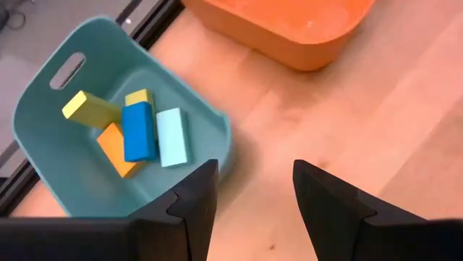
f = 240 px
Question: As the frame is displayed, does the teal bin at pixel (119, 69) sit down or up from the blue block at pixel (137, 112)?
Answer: Up

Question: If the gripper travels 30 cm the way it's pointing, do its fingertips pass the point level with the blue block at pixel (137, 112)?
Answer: Yes

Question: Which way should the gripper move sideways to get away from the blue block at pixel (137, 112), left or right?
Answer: Right

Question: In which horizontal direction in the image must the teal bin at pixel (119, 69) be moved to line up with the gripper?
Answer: Right

